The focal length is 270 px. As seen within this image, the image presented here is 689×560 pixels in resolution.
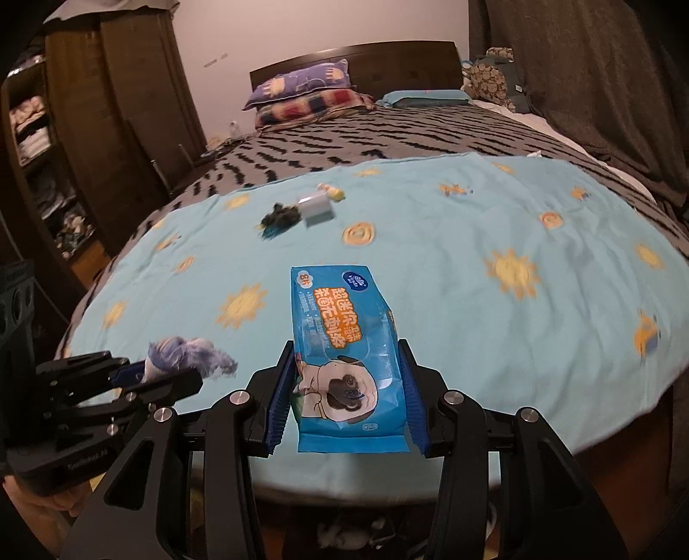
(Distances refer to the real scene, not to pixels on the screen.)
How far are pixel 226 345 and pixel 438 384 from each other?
218 millimetres

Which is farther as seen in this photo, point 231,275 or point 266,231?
point 266,231

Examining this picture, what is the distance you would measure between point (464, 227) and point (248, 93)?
1979 millimetres

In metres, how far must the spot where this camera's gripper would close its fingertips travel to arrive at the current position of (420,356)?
0.08

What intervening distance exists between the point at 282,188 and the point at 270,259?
0.26 m

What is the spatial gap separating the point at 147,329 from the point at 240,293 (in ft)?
0.50

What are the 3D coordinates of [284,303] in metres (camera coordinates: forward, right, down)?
(0.268, -0.061, 0.020)

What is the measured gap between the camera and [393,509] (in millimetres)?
146

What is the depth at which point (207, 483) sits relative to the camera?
0.137 feet

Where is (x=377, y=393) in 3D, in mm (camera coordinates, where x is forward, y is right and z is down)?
(94, 13, 42)

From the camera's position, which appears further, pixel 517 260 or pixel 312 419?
pixel 517 260

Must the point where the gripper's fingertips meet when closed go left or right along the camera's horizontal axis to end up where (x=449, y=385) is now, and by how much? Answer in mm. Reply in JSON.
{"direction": "right", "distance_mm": 72}

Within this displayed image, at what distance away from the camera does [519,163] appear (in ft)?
1.46

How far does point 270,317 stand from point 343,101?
4.668 ft

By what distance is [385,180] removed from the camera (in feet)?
1.44

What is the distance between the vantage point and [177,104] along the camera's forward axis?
136.1 cm

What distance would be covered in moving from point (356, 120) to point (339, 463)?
1.29m

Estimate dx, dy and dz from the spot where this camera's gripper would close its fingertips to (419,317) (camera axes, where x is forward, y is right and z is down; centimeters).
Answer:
(8.2, 6.1, -0.8)

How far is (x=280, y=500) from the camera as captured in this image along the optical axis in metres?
0.17

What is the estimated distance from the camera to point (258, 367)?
0.703 feet

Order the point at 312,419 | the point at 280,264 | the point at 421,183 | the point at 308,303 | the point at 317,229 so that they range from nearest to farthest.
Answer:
the point at 312,419, the point at 308,303, the point at 280,264, the point at 317,229, the point at 421,183

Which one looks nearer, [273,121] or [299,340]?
[299,340]

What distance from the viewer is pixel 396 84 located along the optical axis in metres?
1.40

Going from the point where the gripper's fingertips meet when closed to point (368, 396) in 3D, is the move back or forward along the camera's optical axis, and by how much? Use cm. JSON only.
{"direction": "back", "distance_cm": 3.5}

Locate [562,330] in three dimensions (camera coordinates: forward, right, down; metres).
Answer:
(0.162, 0.182, 0.039)

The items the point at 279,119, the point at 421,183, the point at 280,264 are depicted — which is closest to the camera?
the point at 280,264

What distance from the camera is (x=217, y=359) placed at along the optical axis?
14.1 cm
